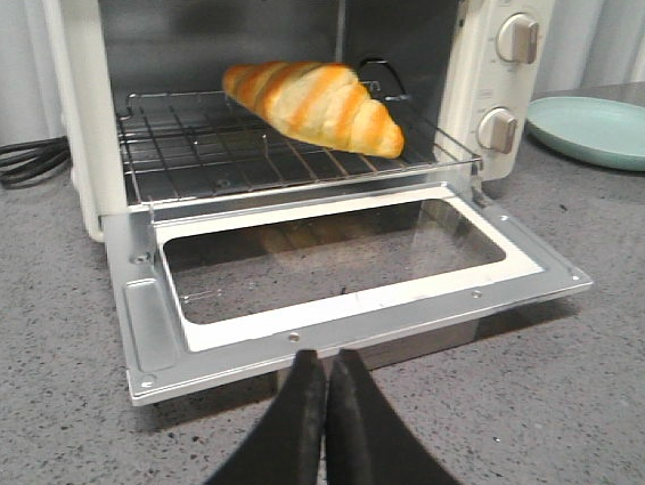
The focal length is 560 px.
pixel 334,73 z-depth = 39.9cm
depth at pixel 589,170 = 58.7cm
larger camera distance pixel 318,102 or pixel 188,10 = pixel 188,10
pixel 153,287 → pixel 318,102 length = 16.7cm
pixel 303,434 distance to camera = 8.1cm
